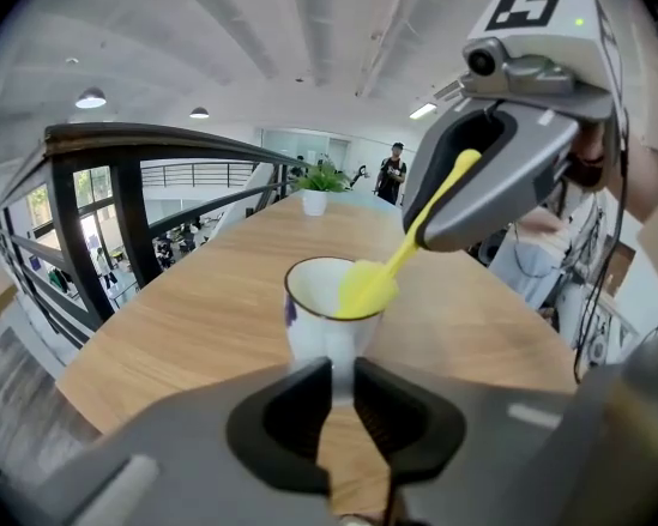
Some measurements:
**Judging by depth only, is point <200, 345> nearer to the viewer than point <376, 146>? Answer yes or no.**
yes

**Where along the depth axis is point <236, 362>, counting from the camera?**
6.0in

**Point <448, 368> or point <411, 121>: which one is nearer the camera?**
point <448, 368>

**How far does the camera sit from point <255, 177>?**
159.1in

